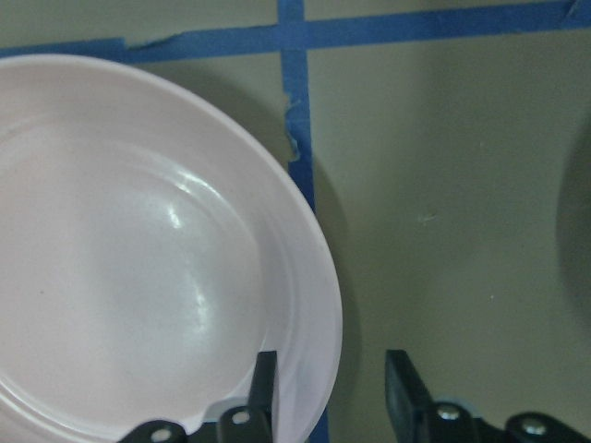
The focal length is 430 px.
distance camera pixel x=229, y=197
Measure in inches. 6.9 inches
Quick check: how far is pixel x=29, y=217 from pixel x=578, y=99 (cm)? 22.8 centimeters
